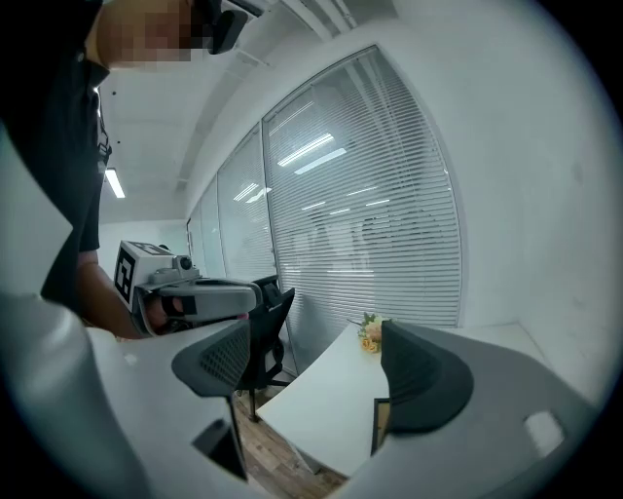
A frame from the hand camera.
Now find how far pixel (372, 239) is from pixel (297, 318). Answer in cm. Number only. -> 81.2
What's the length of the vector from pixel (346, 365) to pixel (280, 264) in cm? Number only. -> 83.4
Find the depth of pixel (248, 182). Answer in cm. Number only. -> 129.4
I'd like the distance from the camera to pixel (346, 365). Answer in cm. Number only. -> 42.9
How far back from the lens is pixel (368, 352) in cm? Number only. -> 47.6
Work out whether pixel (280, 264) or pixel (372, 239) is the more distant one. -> pixel (280, 264)
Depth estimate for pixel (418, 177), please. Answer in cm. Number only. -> 55.9
